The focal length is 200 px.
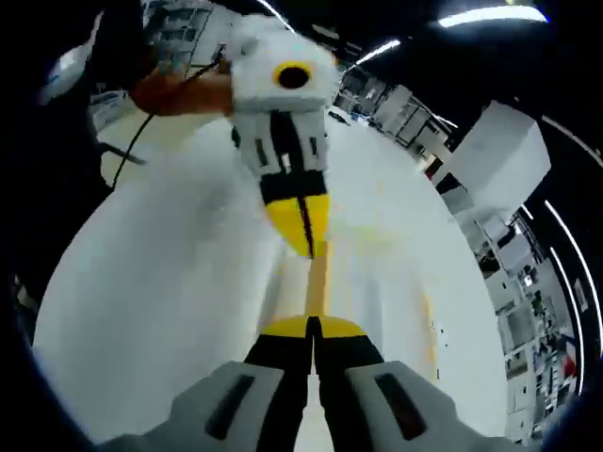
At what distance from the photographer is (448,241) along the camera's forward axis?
0.64 m

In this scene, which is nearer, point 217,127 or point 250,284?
point 250,284

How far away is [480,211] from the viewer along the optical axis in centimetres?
203.8

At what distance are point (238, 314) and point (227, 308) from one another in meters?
0.01

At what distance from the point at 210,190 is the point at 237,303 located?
0.17m

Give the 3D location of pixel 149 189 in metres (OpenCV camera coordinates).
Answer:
(-0.230, -0.056, 0.206)

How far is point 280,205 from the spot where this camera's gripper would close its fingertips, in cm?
8.0

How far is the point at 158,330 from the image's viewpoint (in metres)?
0.12

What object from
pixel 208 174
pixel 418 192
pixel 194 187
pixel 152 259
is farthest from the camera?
pixel 418 192

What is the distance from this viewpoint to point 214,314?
6.44 inches

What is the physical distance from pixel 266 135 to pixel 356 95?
21.022 ft

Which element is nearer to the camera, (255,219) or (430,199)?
(255,219)

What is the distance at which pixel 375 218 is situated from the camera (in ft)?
1.43

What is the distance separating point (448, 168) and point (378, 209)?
3161mm

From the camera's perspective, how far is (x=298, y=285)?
9.18 inches

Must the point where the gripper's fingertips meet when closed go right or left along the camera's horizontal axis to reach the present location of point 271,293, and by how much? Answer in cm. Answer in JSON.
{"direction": "left", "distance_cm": 5.7}

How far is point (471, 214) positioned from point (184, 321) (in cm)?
305.6

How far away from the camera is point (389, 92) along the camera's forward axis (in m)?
4.59

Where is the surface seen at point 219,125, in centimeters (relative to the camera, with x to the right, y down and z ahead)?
(-23.0, -25.5, 40.2)

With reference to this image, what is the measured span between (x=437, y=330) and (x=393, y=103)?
6.44 m

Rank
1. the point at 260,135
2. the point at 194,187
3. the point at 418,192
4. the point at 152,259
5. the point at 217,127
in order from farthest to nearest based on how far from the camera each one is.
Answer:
the point at 418,192
the point at 217,127
the point at 194,187
the point at 152,259
the point at 260,135

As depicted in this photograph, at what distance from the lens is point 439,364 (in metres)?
0.24

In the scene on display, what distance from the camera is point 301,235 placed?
144 mm

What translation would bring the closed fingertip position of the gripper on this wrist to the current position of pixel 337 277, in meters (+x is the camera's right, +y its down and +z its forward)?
(0.024, 0.012, 0.145)

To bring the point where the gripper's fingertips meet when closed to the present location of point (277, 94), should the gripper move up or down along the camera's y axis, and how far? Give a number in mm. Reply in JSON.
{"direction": "up", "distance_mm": 151}

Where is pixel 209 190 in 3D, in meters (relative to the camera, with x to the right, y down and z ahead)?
(-0.152, -0.057, 0.262)

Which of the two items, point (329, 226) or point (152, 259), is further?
point (329, 226)
